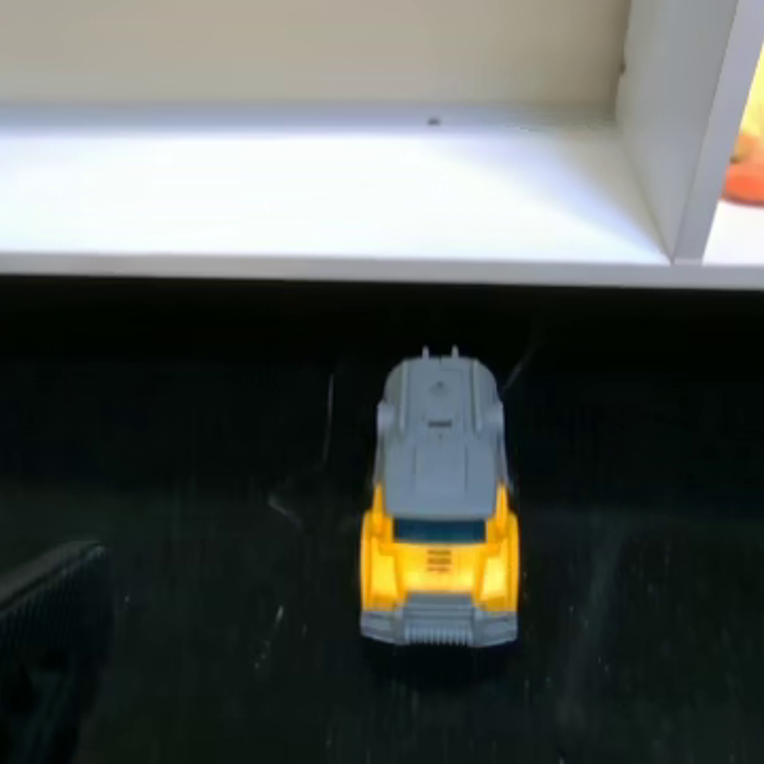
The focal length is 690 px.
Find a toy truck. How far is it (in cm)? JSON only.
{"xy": [442, 527], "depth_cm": 23.8}
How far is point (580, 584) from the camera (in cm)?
28.3
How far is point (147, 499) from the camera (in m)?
0.322
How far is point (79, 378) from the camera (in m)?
0.389
